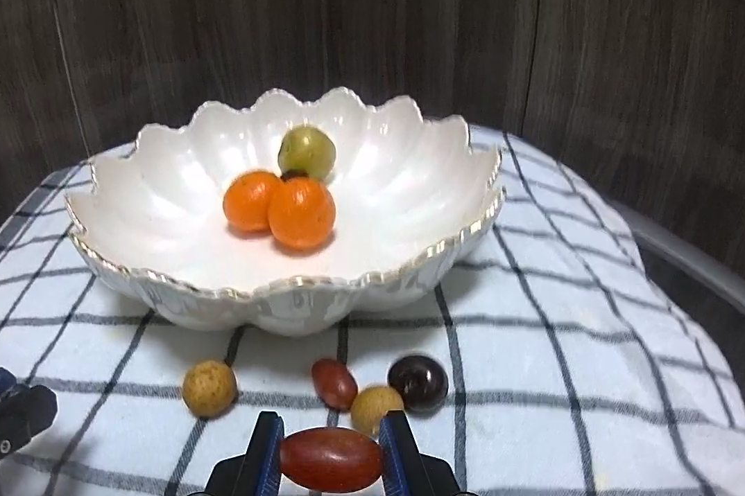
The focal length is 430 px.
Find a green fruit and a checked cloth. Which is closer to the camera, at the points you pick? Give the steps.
Green fruit: at (307, 151), depth ≈ 31.9 cm
Checked cloth: at (592, 401), depth ≈ 18.6 cm
Depths: 18.6 < 31.9
Closer to the camera: checked cloth
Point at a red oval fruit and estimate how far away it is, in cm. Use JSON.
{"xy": [334, 461], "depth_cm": 10.6}
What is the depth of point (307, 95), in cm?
70.8
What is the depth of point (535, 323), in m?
0.23
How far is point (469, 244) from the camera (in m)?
0.21
